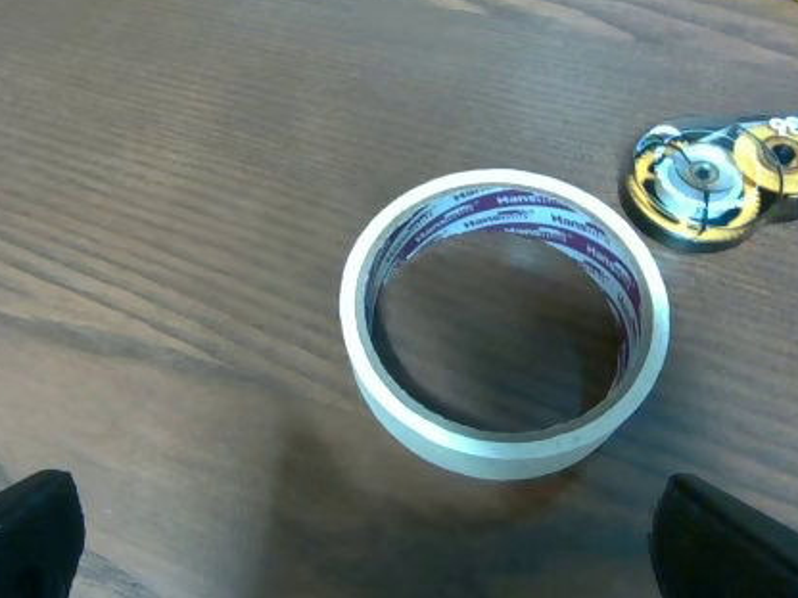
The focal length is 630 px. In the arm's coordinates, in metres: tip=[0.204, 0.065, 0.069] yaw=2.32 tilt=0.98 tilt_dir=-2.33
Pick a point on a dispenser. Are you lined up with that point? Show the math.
Dispenser: pixel (741, 163)
Spot straight below the gripper: (382, 563)
Error right in the image ≈ 0.119 m
Error up in the image ≈ 0.119 m
Image right, in the arm's axes = (cos(yaw), sin(yaw)) = (cos(2.32), sin(2.32)) = (-0.681, 0.732)
Image up, in the arm's axes = (-sin(yaw), cos(yaw)) = (-0.732, -0.681)
Move = error right * image right + error up * image up = 0.119 * (-0.681, 0.732) + 0.119 * (-0.732, -0.681) = (-0.168, 0.006) m
Target = tip + move = (0.204, 0.065) + (-0.168, 0.006) = (0.036, 0.071) m
Distance to move = sqrt((-0.168)^2 + 0.006^2) = 0.168 m
Lined up (within 0.02 m)? 0.168 >= 0.02, so no
